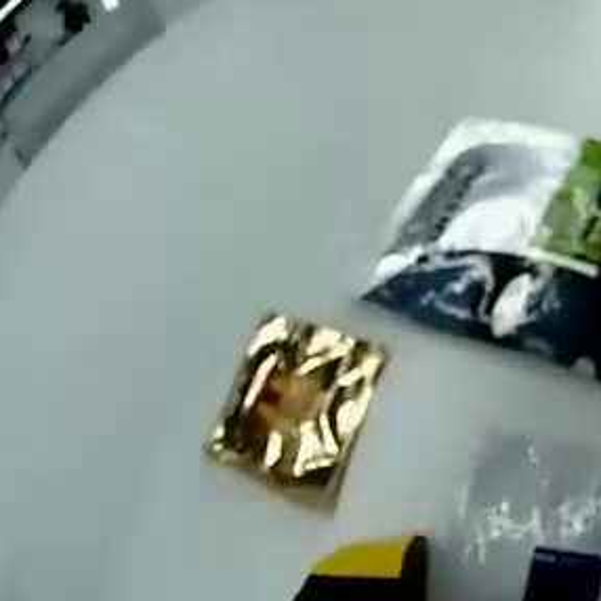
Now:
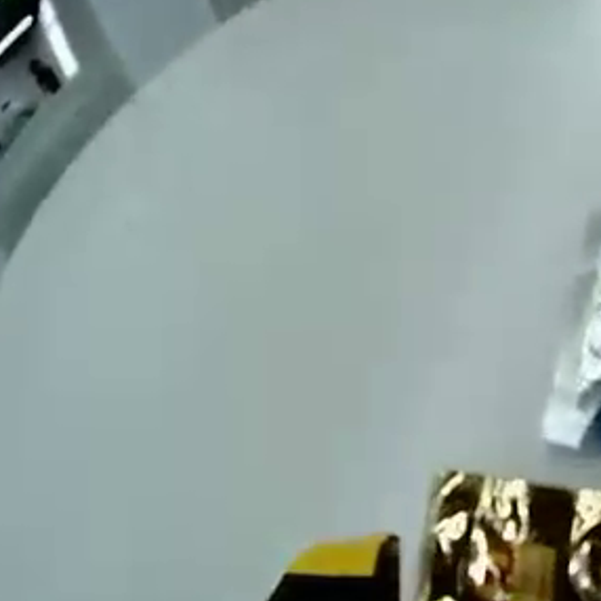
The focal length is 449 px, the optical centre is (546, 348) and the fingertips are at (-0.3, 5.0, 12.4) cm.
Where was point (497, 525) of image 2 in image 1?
[282, 358]
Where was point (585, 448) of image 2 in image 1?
[378, 308]
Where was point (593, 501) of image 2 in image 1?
[365, 349]
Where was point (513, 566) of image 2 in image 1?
[285, 392]
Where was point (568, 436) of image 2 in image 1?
[366, 296]
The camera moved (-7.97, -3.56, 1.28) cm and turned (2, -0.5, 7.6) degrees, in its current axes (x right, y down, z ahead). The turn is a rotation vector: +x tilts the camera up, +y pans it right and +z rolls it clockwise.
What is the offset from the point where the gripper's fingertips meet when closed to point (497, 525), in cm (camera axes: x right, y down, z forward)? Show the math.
Match in image 1: (282, 358)
Lens distortion: too large to triangulate
Estimated depth ~ 13.8 cm
Right of the camera ~ -1.6 cm
Down from the camera ~ 5.8 cm
Offset = (right, down, depth) - fingertips = (-1.6, 5.8, 13.8) - (-0.3, 5.0, 12.4) = (-1.3, 0.8, 1.4) cm
If I closed now, would that point be between the fingertips? maybe
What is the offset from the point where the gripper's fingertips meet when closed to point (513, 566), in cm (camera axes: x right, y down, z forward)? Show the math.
Match in image 1: (285, 392)
Lens distortion: too large to triangulate
Estimated depth ~ 13.1 cm
Right of the camera ~ -1.0 cm
Down from the camera ~ 7.0 cm
Offset = (right, down, depth) - fingertips = (-1.0, 7.0, 13.1) - (-0.3, 5.0, 12.4) = (-0.7, 2.0, 0.7) cm
If I closed now, would that point be between the fingertips? no
